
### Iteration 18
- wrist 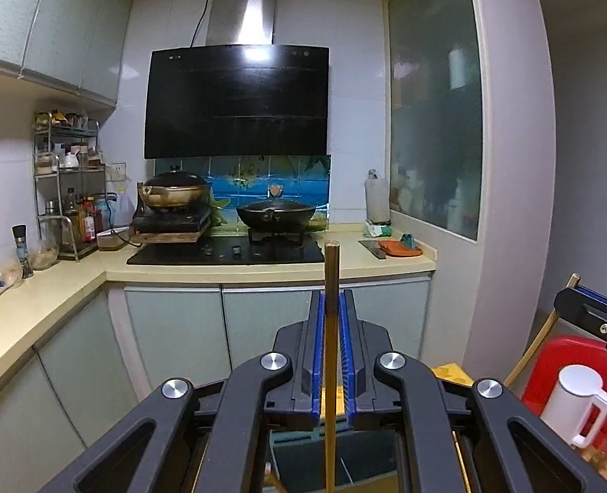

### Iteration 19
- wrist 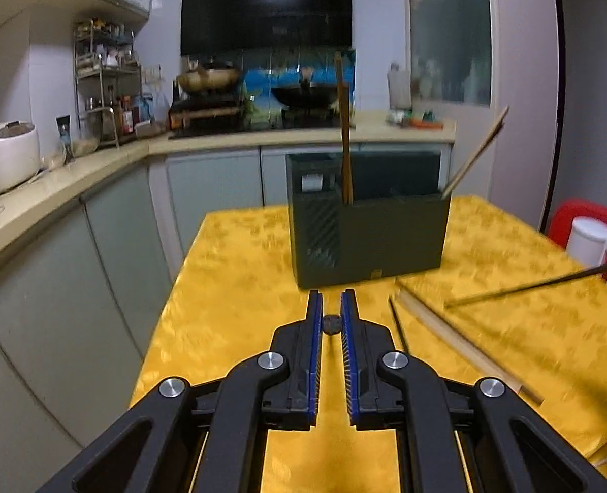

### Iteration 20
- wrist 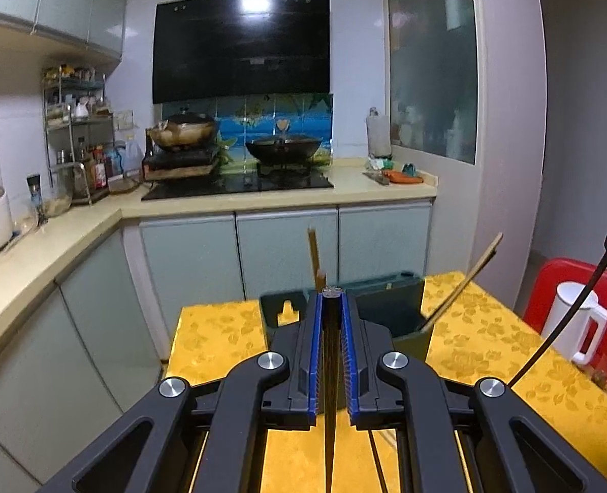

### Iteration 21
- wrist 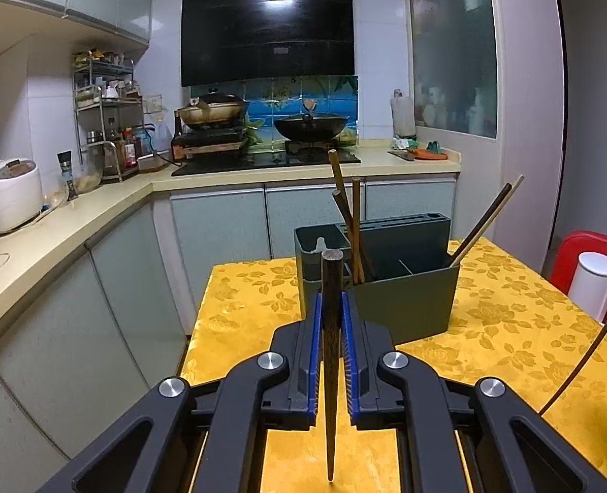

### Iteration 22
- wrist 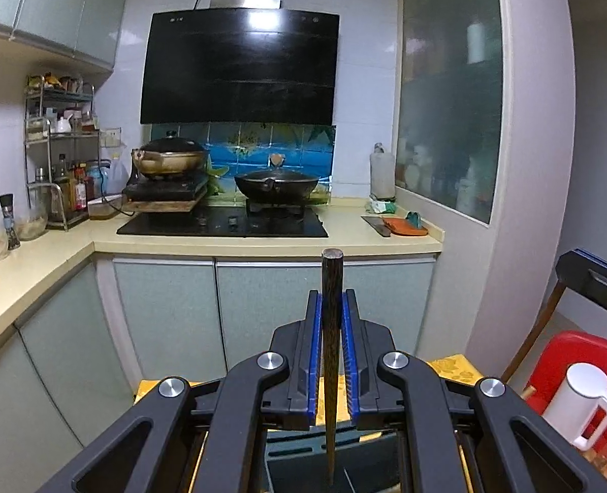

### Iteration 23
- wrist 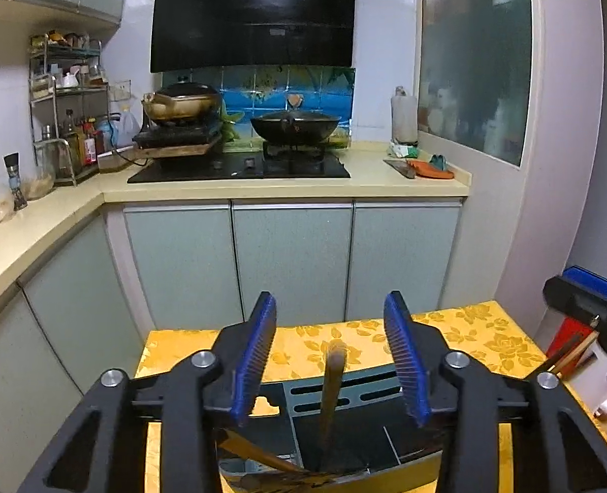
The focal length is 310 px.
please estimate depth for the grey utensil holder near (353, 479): It's about 19.1 cm away.
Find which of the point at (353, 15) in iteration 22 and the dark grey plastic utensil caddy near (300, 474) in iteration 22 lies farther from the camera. Looks like the point at (353, 15) in iteration 22.
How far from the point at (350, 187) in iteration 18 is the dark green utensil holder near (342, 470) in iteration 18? The distance is about 137.6 cm.
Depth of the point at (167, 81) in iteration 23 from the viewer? It's roughly 117.4 cm from the lens.
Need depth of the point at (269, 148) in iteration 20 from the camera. The point at (269, 148) in iteration 20 sits about 113.7 cm away.
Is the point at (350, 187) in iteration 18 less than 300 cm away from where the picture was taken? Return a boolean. True
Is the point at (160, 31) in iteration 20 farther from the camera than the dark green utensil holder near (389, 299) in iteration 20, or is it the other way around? The point at (160, 31) in iteration 20 is further away.
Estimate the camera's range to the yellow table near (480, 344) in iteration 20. The camera is 47.4 cm from the yellow table near (480, 344) in iteration 20.
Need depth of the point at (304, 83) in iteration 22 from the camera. Its depth is about 118.6 cm.
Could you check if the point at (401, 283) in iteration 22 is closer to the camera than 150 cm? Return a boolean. True
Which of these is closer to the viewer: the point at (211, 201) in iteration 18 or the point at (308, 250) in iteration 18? That would be the point at (308, 250) in iteration 18.
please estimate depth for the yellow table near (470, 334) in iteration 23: Estimated at 47.9 cm.
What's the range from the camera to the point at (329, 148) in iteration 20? The point at (329, 148) in iteration 20 sits about 155.7 cm away.
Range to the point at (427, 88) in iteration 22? Estimated at 107.1 cm.
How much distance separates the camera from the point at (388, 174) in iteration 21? Roughly 109.4 cm from the viewpoint.
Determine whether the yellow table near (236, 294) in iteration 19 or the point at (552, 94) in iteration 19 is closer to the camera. The yellow table near (236, 294) in iteration 19 is in front.
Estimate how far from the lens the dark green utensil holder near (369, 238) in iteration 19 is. Close to 38.3 cm.
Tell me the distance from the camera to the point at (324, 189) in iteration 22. The camera is 147.2 cm from the point at (324, 189) in iteration 22.
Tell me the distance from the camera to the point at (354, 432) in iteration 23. Roughly 22.9 cm.
